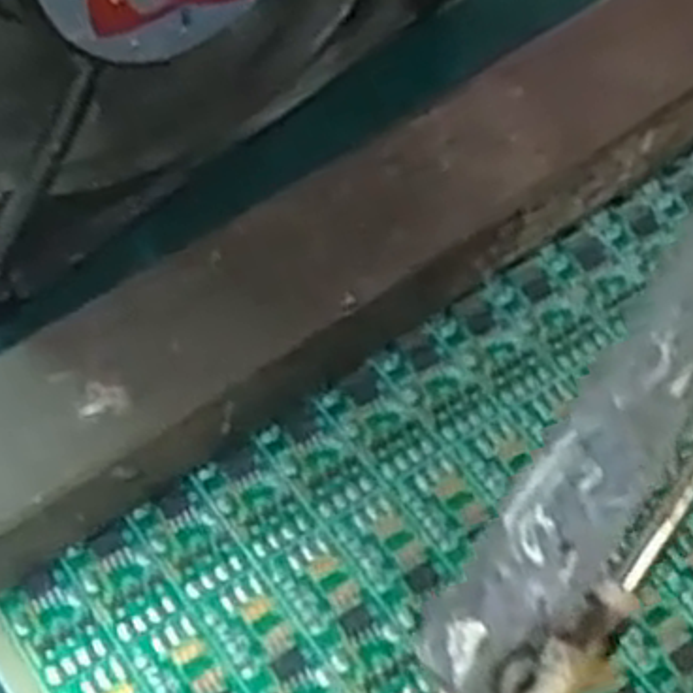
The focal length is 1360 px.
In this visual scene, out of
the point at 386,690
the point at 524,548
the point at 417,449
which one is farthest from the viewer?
the point at 417,449

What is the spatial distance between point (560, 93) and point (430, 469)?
0.241 ft

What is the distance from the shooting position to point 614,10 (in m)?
0.255

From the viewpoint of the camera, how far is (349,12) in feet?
0.858

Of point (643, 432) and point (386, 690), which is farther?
point (386, 690)

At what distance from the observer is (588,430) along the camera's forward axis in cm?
14.2

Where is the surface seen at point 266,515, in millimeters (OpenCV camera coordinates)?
(-13, 27, 214)

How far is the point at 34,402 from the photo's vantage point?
0.207 meters

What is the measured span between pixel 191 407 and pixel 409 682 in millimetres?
53

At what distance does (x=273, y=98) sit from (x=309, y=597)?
10.2 centimetres

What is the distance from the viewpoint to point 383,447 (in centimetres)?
22.0

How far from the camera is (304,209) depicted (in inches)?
9.01

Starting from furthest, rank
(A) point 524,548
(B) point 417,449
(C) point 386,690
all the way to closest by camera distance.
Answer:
(B) point 417,449 > (C) point 386,690 > (A) point 524,548

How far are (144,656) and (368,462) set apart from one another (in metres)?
0.047

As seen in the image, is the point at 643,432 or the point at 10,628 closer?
the point at 643,432

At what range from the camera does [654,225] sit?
0.800 ft

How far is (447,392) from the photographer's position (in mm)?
225

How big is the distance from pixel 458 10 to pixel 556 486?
159mm

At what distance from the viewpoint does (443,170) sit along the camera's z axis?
0.233m

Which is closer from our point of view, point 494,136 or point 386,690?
point 386,690

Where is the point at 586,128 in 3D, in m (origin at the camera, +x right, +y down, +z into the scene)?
(0.041, -0.037, 0.236)

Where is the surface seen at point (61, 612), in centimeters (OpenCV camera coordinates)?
(-4.3, 4.0, 20.4)
